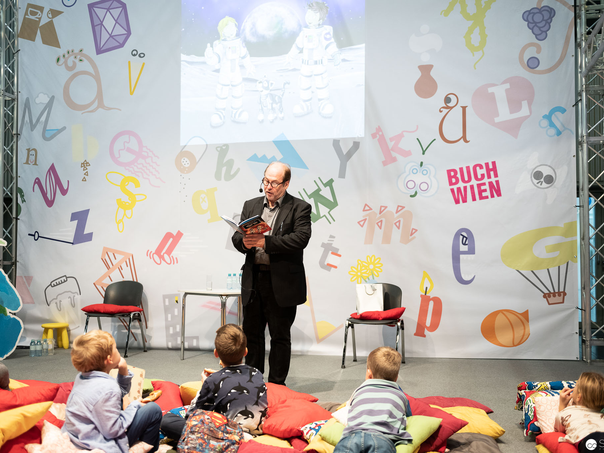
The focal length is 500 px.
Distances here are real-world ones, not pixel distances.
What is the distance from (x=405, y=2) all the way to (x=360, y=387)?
4.08 meters

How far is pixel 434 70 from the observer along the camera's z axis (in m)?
4.85

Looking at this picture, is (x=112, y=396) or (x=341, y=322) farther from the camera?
(x=341, y=322)

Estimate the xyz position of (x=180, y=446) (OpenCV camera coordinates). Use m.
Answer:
(-0.51, 0.92, 2.08)

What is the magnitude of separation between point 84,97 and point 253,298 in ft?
11.9

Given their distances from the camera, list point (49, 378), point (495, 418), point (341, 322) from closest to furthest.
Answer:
point (495, 418), point (49, 378), point (341, 322)

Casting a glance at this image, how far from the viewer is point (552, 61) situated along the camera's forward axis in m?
4.66

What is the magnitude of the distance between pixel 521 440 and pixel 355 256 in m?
2.49

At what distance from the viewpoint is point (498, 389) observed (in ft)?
12.0

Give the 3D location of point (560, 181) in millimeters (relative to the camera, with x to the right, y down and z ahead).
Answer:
(2377, -412, 4642)

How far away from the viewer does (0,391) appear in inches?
84.7

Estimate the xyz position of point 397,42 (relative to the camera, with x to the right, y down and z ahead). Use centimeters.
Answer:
(93, -180, 491)

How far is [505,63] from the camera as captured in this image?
4738 mm

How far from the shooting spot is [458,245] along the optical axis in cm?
479

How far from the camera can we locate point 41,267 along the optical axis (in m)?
5.58

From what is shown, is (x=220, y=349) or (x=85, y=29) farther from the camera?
(x=85, y=29)

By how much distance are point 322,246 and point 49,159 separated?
3.22 metres

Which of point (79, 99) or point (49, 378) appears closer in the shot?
point (49, 378)

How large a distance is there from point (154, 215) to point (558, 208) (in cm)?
400

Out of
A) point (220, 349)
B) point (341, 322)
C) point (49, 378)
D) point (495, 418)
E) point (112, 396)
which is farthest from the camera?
point (341, 322)

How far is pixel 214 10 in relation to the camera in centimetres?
523

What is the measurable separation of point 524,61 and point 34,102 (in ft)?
17.0

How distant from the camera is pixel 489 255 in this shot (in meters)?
4.74
